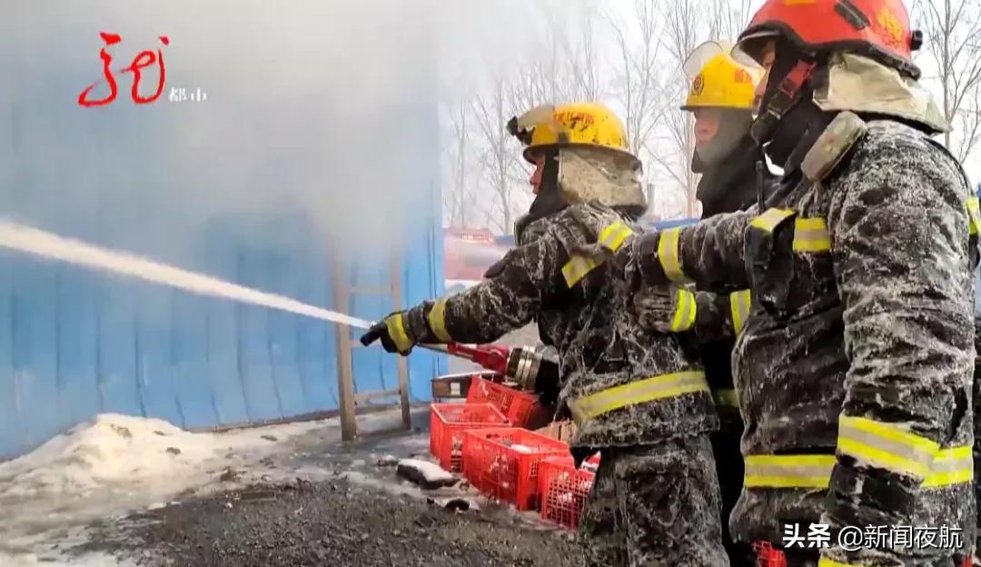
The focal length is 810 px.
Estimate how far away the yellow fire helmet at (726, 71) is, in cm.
277.9
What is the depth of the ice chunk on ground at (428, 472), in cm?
427.3
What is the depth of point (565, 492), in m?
3.736
